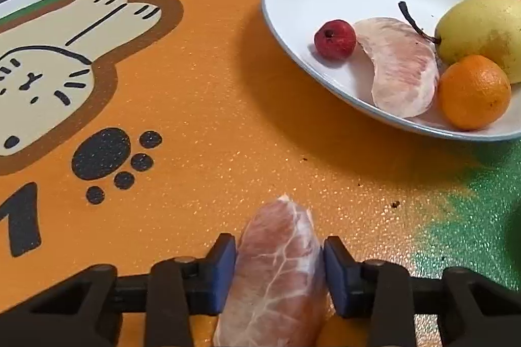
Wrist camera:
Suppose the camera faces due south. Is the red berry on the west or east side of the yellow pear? East.
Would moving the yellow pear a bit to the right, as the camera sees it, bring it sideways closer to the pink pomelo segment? No.
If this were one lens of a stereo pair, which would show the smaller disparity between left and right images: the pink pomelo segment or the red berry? The red berry.
